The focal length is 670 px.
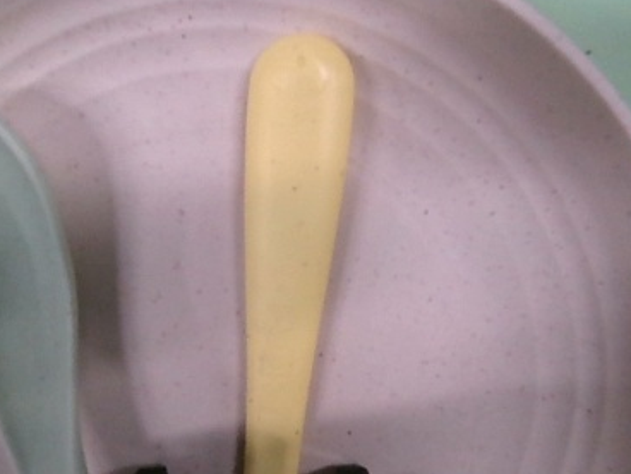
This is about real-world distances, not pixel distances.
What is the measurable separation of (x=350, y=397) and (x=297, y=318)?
2.6 centimetres

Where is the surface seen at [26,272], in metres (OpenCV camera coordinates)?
(-0.059, 0.007, 0.134)

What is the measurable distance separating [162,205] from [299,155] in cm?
3.4

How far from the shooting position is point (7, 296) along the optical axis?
134mm

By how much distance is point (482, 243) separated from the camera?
14.8cm

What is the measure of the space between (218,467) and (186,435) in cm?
1.1

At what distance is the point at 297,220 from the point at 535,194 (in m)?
0.052

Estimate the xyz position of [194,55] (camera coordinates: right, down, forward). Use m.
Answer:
(-0.026, -0.039, 0.142)

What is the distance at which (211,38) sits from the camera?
5.54 inches

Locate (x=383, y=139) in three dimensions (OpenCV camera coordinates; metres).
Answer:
(0.015, -0.021, 0.146)

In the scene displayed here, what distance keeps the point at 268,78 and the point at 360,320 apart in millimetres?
57

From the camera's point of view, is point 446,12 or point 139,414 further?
point 139,414

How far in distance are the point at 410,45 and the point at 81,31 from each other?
69 mm

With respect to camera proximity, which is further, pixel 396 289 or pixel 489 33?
pixel 396 289

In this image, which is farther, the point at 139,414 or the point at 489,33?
the point at 139,414

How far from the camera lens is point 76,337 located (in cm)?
13.7

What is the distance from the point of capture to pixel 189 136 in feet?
0.477

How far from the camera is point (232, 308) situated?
0.150 m

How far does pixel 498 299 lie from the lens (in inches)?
5.91

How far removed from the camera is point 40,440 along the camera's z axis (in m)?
0.134

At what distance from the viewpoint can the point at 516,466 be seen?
15.5cm
